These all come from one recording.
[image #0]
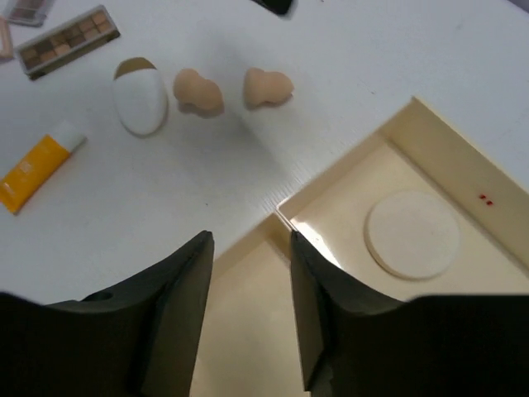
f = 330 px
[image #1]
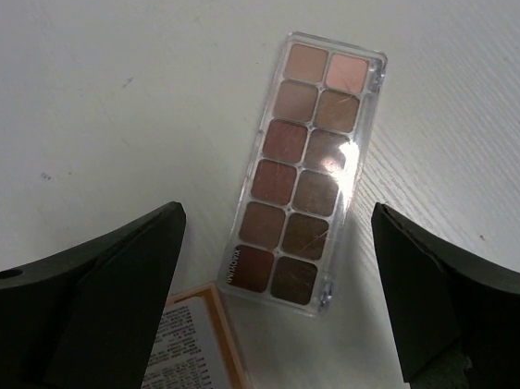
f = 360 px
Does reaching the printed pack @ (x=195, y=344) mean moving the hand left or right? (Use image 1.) left
